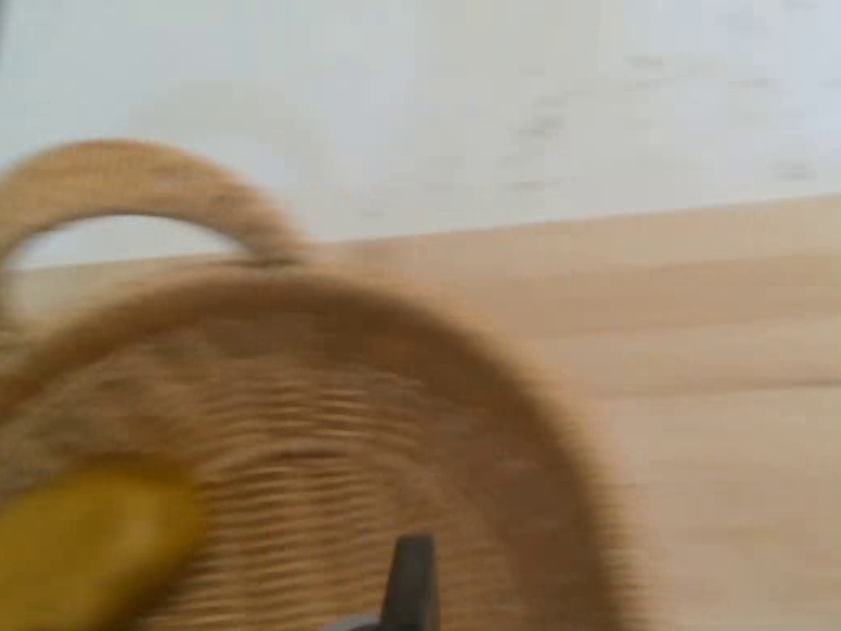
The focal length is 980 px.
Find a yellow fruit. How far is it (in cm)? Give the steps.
Position in the image: (56, 573)
Opposite edges: (7, 508), (124, 625)
Apparent size = √((124 − 7)² + (625 − 508)²) = 165 px
True size ≈ 5.3 cm
Distance from the camera = focal length × true size ÷ apparent size = 980 × 5.3 ÷ 165 = 31.5 cm
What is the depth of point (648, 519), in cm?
32.7
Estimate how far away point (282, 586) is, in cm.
34.2
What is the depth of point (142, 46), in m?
0.423
